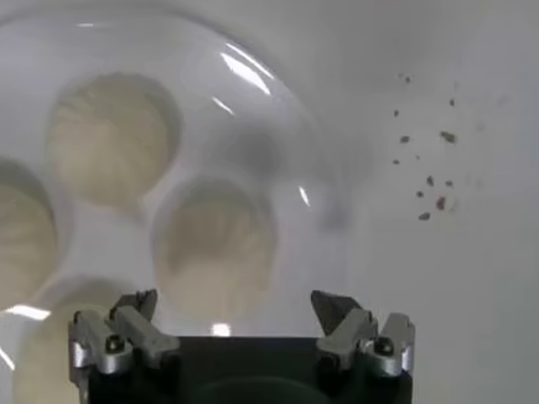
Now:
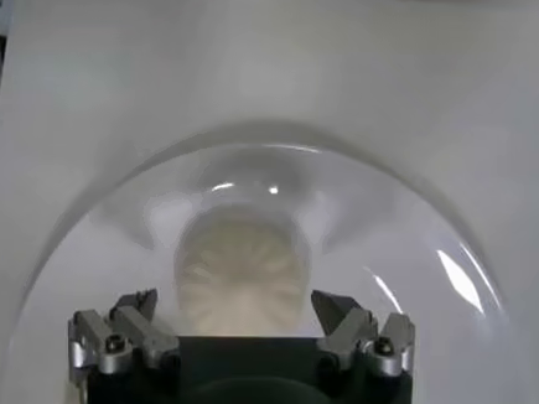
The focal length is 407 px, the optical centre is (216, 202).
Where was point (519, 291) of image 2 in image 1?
[362, 186]
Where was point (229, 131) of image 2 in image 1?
[117, 7]
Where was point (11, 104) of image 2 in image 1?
out of view
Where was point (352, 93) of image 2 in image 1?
out of view
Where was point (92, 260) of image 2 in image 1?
out of view
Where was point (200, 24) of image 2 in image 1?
out of view
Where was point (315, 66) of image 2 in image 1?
out of view
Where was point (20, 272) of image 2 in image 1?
out of view
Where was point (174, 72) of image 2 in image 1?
out of view
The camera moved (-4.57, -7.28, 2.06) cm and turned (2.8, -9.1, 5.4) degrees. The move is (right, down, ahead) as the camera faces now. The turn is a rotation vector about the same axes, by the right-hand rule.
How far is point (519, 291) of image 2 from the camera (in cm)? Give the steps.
Same point in image 1: (362, 186)
Lens distortion: small
With the camera's turn undone = (362, 186) rotated by (-2.8, 9.1, -5.4) degrees = (438, 188)
Shift in y = 188 − 291 = -103 px
Pixels from centre = 188 − 202 = -14 px
Depth = (focal length × move down − pixels from centre × move ahead) / shift = (407 × (-7.28) − (-14) × 2.06) / (-103) = (-2962.96 − (-28.84)) / (-103) = -2934.12 / (-103) = 28.5 cm
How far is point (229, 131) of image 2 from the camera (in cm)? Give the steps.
Same point in image 1: (117, 7)
Lens distortion: small
With the camera's turn undone = (117, 7) rotated by (-2.8, 9.1, -5.4) degrees = (169, 43)
Shift in y = 43 − 131 = -88 px
Pixels from centre = 43 − 202 = -159 px
Depth = (focal length × move down − pixels from centre × move ahead) / shift = (407 × (-7.28) − (-159) × 2.06) / (-88) = (-2962.96 − (-327.54)) / (-88) = -2635.42 / (-88) = 29.9 cm
